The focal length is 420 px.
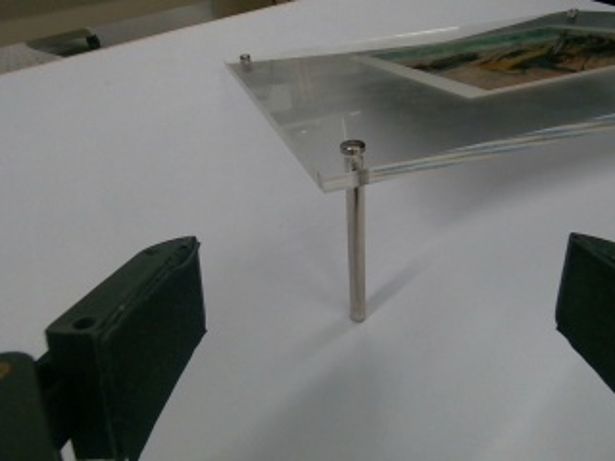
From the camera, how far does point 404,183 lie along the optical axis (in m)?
0.216

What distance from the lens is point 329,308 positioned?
0.542ft

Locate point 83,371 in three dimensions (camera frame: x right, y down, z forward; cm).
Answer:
(-3.3, 2.1, 6.3)

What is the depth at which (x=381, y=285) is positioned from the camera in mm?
171

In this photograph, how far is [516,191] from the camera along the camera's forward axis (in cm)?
20.7

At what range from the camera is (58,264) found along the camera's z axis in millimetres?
191

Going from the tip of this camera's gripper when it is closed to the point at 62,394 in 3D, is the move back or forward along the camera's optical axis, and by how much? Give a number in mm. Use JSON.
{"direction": "back", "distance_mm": 51}

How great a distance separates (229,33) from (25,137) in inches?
7.45

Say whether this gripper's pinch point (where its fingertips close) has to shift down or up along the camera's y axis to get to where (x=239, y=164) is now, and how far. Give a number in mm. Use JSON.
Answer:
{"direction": "up", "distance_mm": 44}

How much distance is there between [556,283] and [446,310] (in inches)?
1.97

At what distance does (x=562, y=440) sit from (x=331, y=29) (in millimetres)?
353

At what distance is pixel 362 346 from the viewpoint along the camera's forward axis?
0.152 meters

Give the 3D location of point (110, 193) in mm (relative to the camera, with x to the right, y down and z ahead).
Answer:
(-102, -20, 224)

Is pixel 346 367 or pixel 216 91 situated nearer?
pixel 346 367

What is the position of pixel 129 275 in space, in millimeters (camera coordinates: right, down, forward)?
(-32, 8, 79)

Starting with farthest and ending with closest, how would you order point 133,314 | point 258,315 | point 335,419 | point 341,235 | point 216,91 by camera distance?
1. point 216,91
2. point 341,235
3. point 258,315
4. point 335,419
5. point 133,314

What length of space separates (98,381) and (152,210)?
0.159 meters

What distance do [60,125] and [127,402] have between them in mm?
259

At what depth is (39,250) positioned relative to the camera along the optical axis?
0.197 meters

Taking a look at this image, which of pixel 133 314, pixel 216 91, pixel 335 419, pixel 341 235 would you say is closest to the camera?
pixel 133 314

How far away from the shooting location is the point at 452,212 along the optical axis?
19.9 centimetres

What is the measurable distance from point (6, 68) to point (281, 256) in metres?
1.773

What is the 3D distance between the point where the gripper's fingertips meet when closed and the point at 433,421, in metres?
0.062

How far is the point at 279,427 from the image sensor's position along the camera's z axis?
0.441 feet

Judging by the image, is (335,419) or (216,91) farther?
(216,91)

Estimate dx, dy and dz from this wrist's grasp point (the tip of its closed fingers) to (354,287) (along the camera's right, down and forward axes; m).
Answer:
(0.000, 0.014, 0.043)

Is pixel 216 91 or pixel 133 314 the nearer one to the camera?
pixel 133 314
